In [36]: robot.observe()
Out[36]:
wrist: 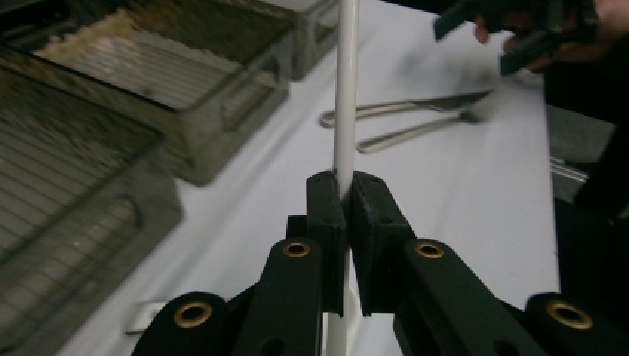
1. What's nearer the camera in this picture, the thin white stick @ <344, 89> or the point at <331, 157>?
thin white stick @ <344, 89>
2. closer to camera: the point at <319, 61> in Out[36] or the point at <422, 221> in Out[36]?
point at <422, 221> in Out[36]
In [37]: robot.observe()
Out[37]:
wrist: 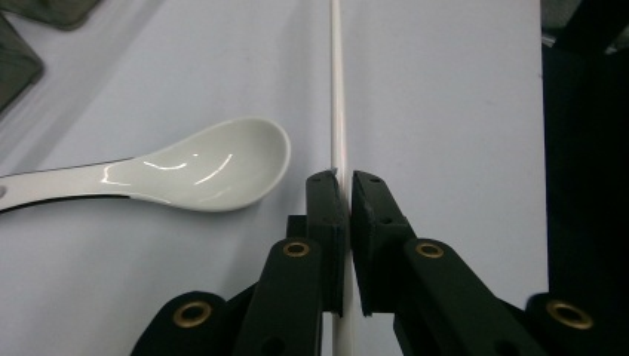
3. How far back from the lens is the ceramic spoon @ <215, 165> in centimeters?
14.4
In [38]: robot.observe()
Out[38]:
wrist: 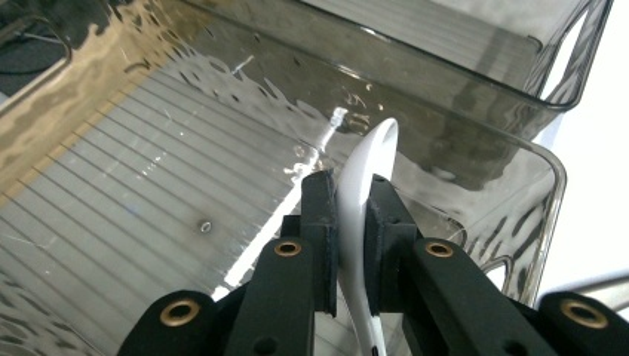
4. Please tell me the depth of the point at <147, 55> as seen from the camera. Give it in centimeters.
22.3
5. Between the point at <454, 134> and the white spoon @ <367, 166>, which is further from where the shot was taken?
point at <454, 134>
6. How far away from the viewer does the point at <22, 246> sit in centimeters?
17.5
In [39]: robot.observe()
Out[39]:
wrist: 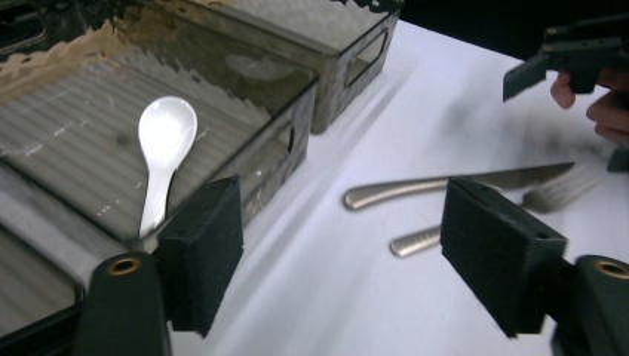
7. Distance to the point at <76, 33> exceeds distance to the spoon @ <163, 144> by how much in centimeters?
5.4
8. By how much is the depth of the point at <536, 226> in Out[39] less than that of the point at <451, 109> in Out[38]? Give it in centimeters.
5.5
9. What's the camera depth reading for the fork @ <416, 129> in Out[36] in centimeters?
32.3
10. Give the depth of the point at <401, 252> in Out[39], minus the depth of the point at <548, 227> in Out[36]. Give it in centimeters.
-4.2
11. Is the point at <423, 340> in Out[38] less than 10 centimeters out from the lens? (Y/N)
Y
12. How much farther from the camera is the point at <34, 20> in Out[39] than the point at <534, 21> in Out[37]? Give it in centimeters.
5.2
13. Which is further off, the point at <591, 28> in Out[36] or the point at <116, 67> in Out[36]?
point at <116, 67> in Out[36]
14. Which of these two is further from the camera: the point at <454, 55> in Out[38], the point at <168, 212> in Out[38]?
point at <454, 55> in Out[38]
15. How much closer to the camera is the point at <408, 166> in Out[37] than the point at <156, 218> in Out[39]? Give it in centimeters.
4.1
